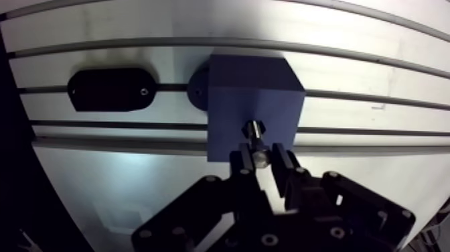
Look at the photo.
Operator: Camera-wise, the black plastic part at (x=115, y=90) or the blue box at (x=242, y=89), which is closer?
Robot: blue box
